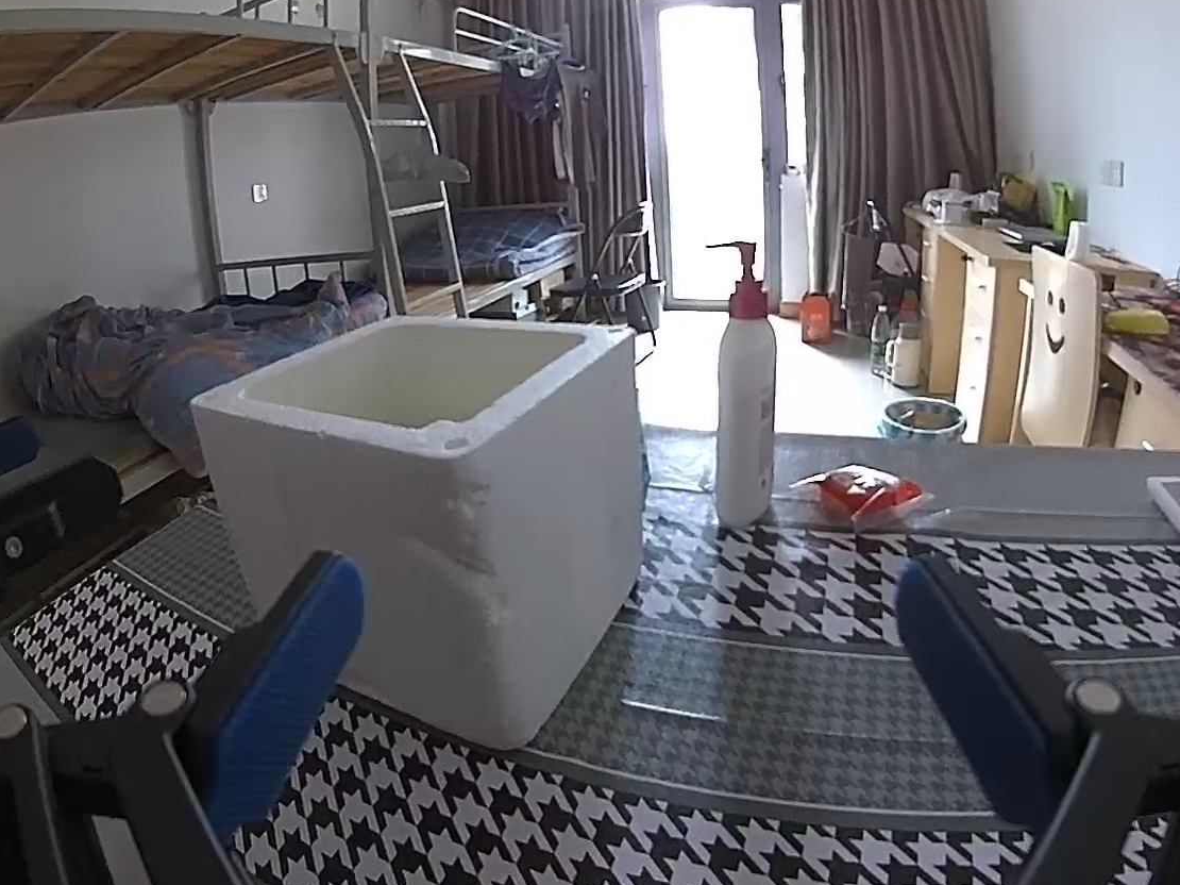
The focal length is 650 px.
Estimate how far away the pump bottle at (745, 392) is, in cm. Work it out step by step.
Actual size: about 19.8 cm
Opposite edges: (742, 528), (750, 244)
Size in pixels = sqrt((750 - 742)^2 + (528 - 244)^2) = 284 px
Depth = focal length * actual size / size in pixels = 650 * 19.8 / 284 = 45.3 cm
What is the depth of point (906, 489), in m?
0.436
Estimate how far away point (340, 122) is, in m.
3.087
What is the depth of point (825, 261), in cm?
367.5
